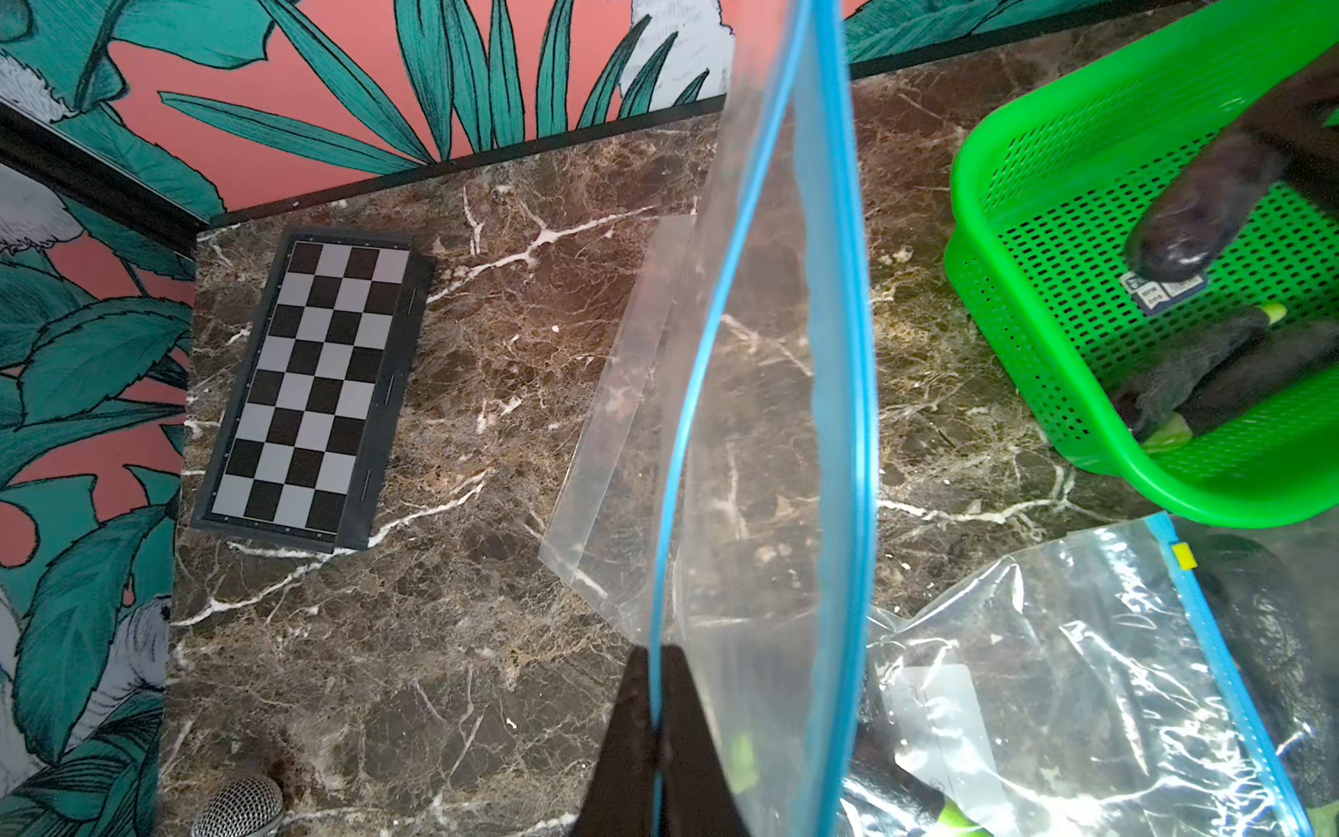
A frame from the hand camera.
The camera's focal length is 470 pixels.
### What is the true length of the chessboard, not its size in pixels, in inches? No need to be exact.
10 inches

### Quick check: width of the chessboard, in inches? No need to be exact.
5 inches

### the depth at the eggplant @ (1155, 390), in inches? No need to be exact.
12 inches

